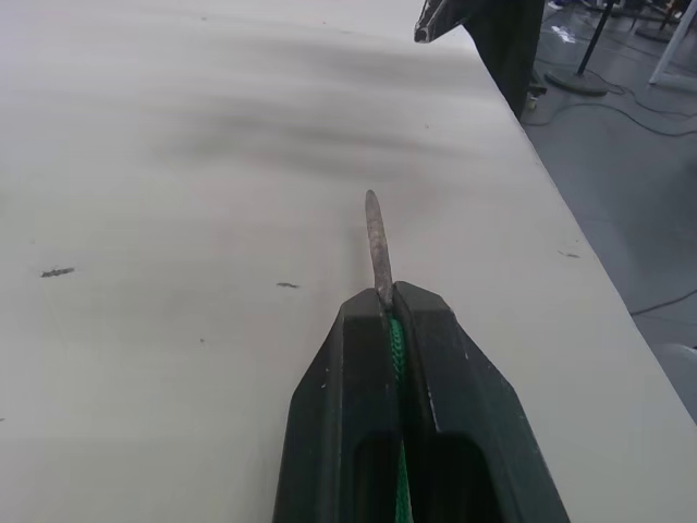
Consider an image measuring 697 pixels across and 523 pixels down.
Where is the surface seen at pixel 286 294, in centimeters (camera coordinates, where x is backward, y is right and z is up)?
(-11.9, -1.7, -1.0)

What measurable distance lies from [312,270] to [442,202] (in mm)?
64

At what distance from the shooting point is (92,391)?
92 mm

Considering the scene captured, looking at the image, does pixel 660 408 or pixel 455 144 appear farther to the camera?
pixel 455 144

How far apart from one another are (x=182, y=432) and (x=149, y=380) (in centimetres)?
1.5

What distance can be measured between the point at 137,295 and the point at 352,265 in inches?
2.37

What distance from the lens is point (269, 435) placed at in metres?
0.090

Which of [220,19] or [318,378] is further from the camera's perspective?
[220,19]

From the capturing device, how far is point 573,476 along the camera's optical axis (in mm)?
91

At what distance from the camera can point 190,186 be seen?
15.2cm

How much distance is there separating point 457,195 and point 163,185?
110mm

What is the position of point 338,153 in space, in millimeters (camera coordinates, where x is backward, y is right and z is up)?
(-182, -4, 45)

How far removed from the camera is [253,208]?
146 mm

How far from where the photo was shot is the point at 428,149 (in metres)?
0.196

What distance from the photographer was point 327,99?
8.83 inches

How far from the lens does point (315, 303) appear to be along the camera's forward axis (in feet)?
0.386

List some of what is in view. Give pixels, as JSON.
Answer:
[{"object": "lace", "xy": [376, 244]}]

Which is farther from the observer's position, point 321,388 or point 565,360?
point 565,360
